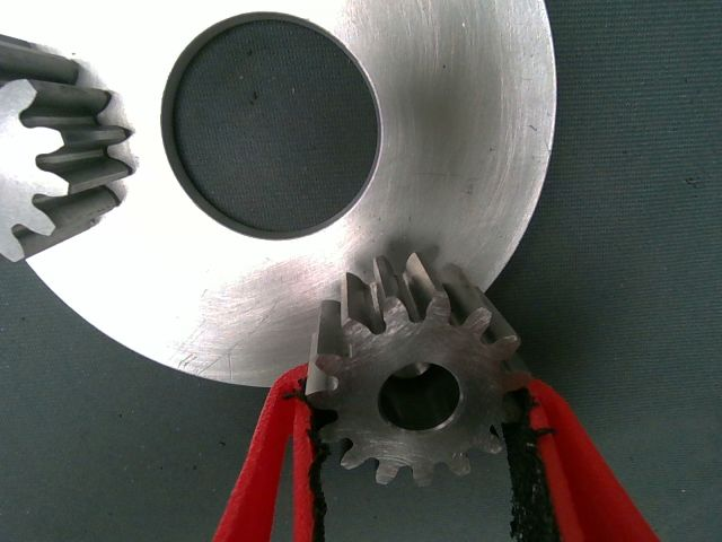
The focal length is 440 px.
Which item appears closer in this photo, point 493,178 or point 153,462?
point 493,178

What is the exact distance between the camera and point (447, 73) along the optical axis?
0.105m

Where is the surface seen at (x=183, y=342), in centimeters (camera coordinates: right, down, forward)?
(-5.2, 1.9, 12.2)

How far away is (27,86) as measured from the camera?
77 millimetres

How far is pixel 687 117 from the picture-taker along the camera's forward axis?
120 mm

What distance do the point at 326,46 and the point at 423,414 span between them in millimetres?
87

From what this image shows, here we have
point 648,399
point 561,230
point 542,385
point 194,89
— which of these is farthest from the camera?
point 648,399

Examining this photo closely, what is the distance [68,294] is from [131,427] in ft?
0.153

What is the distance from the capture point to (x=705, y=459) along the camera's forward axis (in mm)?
163

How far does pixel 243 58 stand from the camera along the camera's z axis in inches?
4.09

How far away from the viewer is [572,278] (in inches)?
5.22

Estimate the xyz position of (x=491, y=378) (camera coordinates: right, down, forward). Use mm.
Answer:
(23, 19, 81)

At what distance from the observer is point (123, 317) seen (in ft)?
0.387

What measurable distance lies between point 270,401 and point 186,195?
0.189ft

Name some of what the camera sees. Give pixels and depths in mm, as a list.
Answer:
- round silver plate [464,147]: 111 mm
- bright silvery planetary gear [421,384]: 88 mm

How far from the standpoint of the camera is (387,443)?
3.32 inches

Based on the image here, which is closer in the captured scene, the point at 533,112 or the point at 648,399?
the point at 533,112
